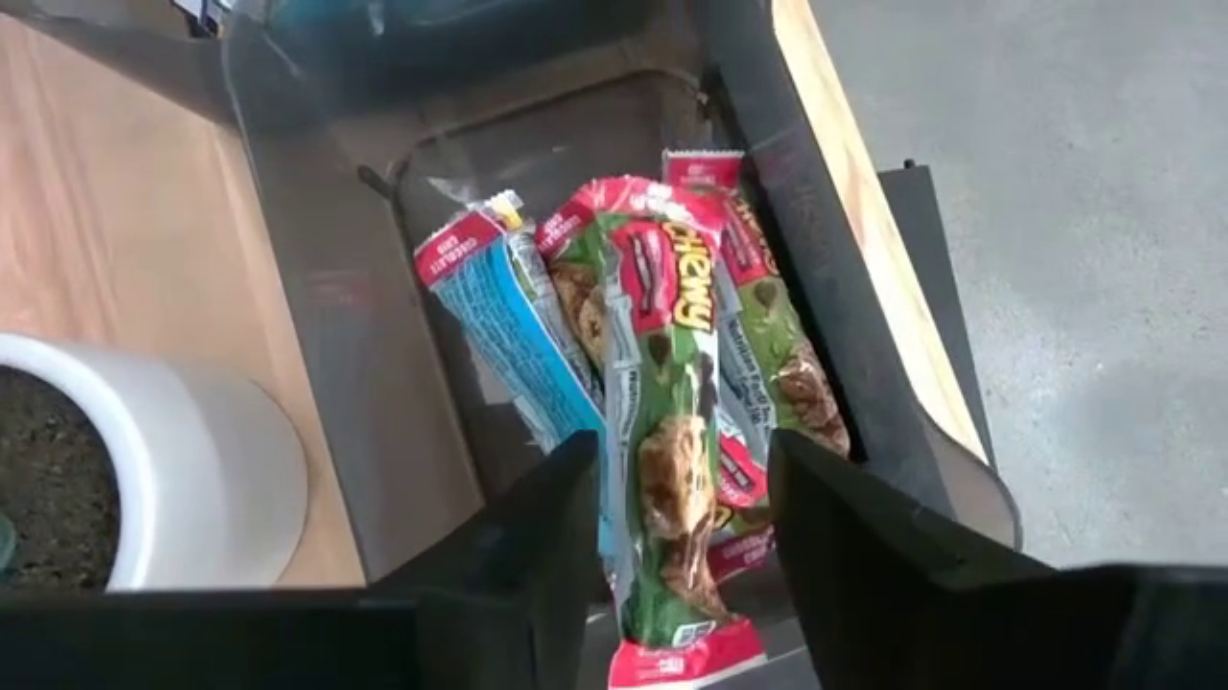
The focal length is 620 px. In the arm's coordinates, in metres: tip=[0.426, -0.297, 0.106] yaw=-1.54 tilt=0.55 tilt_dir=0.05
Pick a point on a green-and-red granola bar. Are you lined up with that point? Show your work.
Green-and-red granola bar: at (670, 432)
Going straight down, the gripper lands at: (664, 457)
Offset right in the picture ≈ 0.001 m
Offset up in the picture ≈ 0.006 m
Picture right, in the arm's axes = (cos(yaw), sin(yaw)) = (cos(-1.54), sin(-1.54)) = (0.031, -1.000)
Picture up, in the arm's axes = (-sin(yaw), cos(yaw)) = (1.000, 0.031)
Move = offset right × picture right + offset up × picture up = 0.001 × (0.031, -1.000) + 0.006 × (1.000, 0.031) = (0.006, -0.001) m
Goal = tip + move = (0.426, -0.297) + (0.006, -0.001) = (0.432, -0.298) m
Distance to move = √(0.006² + (-0.001)²) = 0.006 m
Lined up (within 0.02 m)? 0.006 < 0.02, so yes
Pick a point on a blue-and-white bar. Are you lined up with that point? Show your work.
Blue-and-white bar: at (511, 315)
Going straight down, the gripper lands at: (664, 457)
Offset right in the picture ≈ -0.044 m
Offset up in the picture ≈ 0.041 m
Picture right, in the arm's axes = (cos(yaw), sin(yaw)) = (cos(-1.54), sin(-1.54)) = (0.031, -1.000)
Picture up, in the arm's axes = (-sin(yaw), cos(yaw)) = (1.000, 0.031)
Move = offset right × picture right + offset up × picture up = -0.044 × (0.031, -1.000) + 0.041 × (1.000, 0.031) = (0.040, 0.045) m
Goal = tip + move = (0.426, -0.297) + (0.040, 0.045) = (0.466, -0.252) m
Distance to move = √(0.040² + 0.045²) = 0.060 m
Lined up (within 0.02 m)? 0.060 ≥ 0.02, so no
